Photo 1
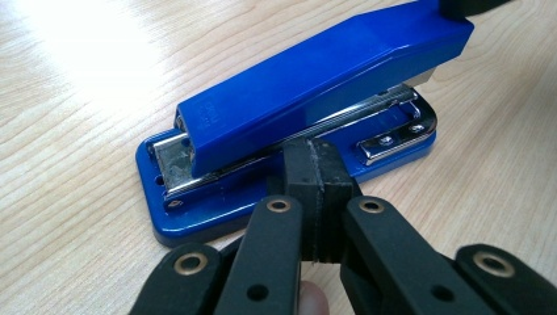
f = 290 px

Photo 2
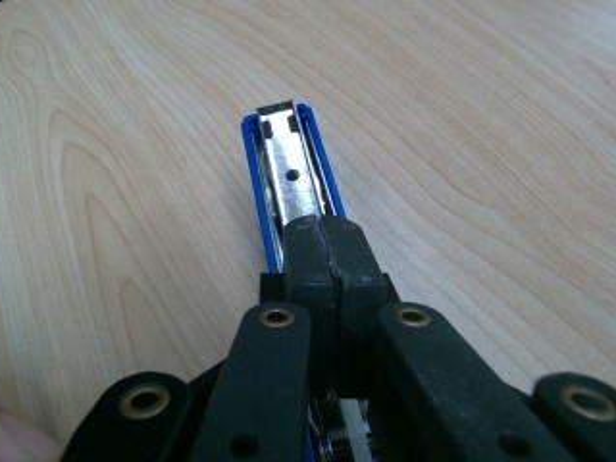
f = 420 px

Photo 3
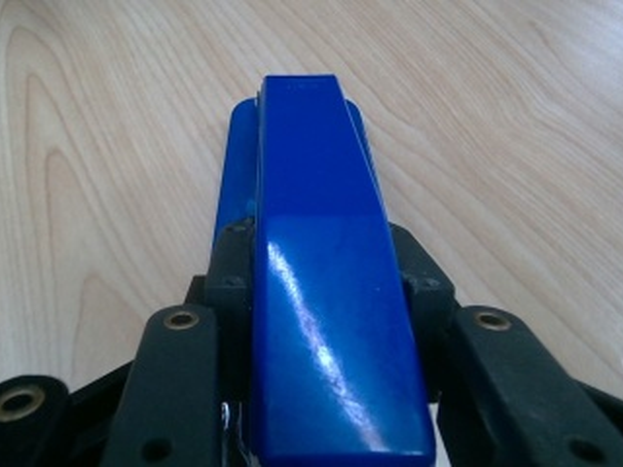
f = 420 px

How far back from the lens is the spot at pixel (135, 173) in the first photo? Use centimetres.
12.2
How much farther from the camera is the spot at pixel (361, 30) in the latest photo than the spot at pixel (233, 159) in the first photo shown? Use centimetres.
10.9
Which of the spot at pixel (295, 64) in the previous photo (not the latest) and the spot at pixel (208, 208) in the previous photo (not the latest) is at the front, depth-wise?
spot at pixel (208, 208) in the previous photo (not the latest)
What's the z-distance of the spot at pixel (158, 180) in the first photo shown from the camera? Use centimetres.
10.9
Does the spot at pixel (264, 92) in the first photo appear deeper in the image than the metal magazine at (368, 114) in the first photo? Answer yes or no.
no
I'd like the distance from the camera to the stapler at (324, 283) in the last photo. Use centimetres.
7.6
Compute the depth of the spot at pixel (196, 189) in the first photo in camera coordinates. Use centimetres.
10.1
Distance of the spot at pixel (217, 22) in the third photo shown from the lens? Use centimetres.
20.1
